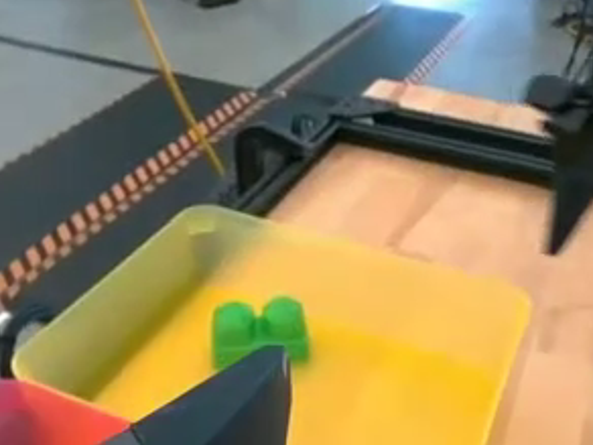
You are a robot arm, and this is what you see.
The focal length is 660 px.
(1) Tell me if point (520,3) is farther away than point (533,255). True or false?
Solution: true
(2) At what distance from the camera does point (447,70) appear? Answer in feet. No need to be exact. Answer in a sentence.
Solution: It's roughly 10 feet from the lens.
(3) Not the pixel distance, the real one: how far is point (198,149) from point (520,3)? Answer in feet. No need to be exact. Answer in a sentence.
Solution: I'd say 8 feet.
